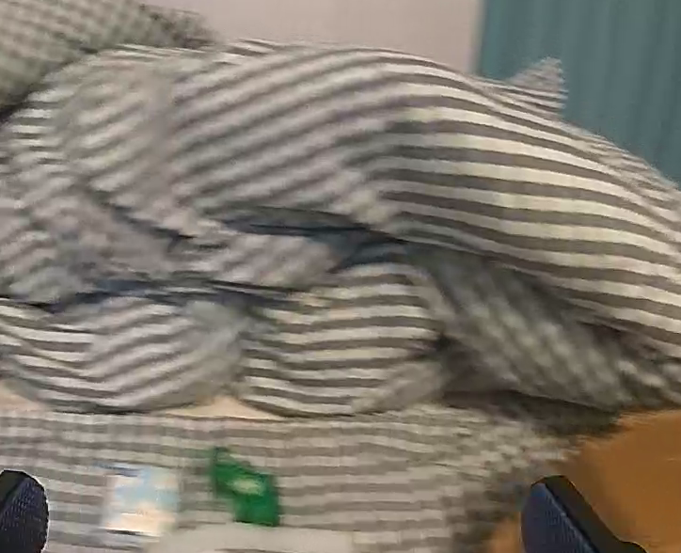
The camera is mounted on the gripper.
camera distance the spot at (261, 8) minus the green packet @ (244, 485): 77.5 cm
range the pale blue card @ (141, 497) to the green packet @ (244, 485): 8.2 cm
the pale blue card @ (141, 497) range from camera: 40.4 cm
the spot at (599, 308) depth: 38.7 cm
